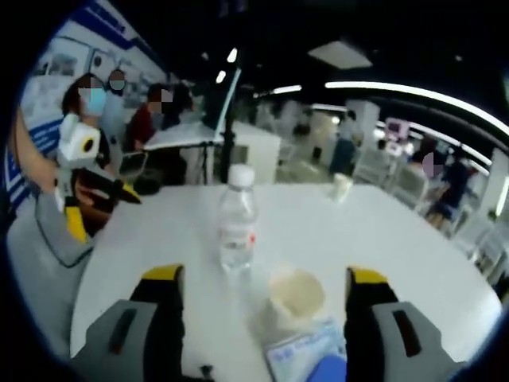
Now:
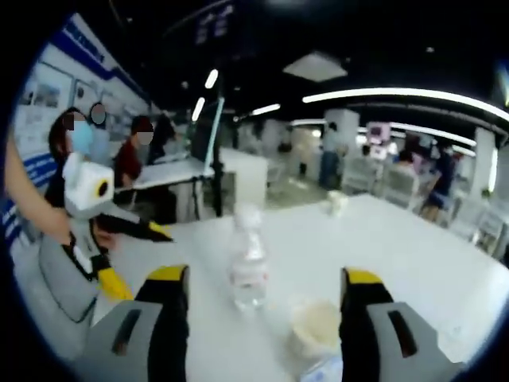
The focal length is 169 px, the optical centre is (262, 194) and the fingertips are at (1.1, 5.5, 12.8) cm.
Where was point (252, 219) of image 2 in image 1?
[243, 178]
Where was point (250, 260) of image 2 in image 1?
[237, 219]
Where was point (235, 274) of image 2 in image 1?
[223, 232]
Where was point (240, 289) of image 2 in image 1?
[226, 249]
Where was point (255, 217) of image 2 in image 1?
[247, 176]
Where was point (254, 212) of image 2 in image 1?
[248, 171]
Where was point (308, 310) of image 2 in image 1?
[289, 280]
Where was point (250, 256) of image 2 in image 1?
[239, 215]
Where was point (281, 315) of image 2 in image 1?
[263, 282]
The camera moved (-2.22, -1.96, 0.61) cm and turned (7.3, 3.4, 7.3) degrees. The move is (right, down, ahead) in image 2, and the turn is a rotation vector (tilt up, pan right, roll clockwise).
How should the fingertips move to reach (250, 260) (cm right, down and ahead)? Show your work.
Same point in image 1: (237, 219)
Lens distortion: small
Corrected for the turn = (237, 219) rotated by (-7.3, -3.4, -7.3) degrees = (231, 246)
Shift in x = 231 - 250 = -19 px
Pixels from centre = 231 - 262 = -31 px
Depth = (focal length * move right - pixels from centre * move ahead) / shift = (169 * (-2.22) - (-31) * 0.61) / (-19) = (-375.18 - (-18.91)) / (-19) = -356.27 / (-19) = 18.8 cm
Right of the camera ~ -1.4 cm
Down from the camera ~ 7.8 cm
From the fingertips = (right, down, depth) - fingertips = (-1.4, 7.8, 18.8) - (1.1, 5.5, 12.8) = (-2.5, 2.3, 6.0) cm
Is that point where the fingertips would close? no
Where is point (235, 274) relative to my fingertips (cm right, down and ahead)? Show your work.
Same point in image 1: (223, 232)
Lens distortion: small
Corrected for the turn = (223, 232) rotated by (-7.3, -3.4, -7.3) degrees = (217, 262)
Shift in x = 217 - 235 = -18 px
Pixels from centre = 217 - 262 = -45 px
Depth = (focal length * move right - pixels from centre * move ahead) / shift = (169 * (-2.22) - (-45) * 0.61) / (-18) = (-375.18 - (-27.45)) / (-18) = -347.73 / (-18) = 19.3 cm
Right of the camera ~ -3.3 cm
Down from the camera ~ 10.1 cm
From the fingertips = (right, down, depth) - fingertips = (-3.3, 10.1, 19.3) - (1.1, 5.5, 12.8) = (-4.4, 4.6, 6.5) cm
Is that point where the fingertips would close? no
